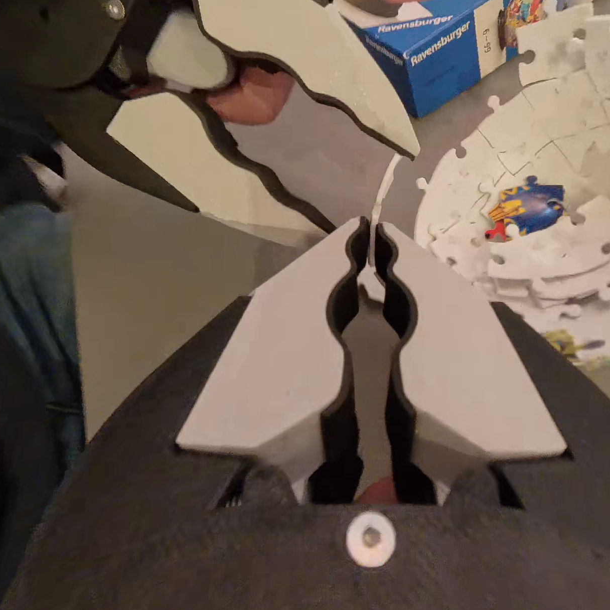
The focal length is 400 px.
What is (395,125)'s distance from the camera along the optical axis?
13.0 centimetres

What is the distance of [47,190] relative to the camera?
4.785 feet

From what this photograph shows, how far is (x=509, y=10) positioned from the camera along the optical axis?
21.1cm

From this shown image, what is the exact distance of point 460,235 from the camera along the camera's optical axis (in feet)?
0.597

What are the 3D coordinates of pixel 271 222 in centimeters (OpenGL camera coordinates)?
(-1.0, 3.1, -14.7)

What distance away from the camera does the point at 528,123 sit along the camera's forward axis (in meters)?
0.165

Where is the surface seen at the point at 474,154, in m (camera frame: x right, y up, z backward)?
(0.083, 0.074, -0.177)

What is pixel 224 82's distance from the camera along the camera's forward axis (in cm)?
15.0

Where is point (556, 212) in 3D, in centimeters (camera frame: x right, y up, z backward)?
(11.4, 4.2, -16.2)

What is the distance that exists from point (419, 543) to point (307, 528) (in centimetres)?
1.4

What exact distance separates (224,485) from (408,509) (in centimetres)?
2.7

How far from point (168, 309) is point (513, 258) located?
20.6 cm

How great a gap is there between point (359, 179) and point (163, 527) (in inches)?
8.93

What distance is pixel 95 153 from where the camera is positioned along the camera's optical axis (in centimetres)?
15.1

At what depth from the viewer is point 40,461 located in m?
0.297

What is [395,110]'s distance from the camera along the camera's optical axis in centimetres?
12.9
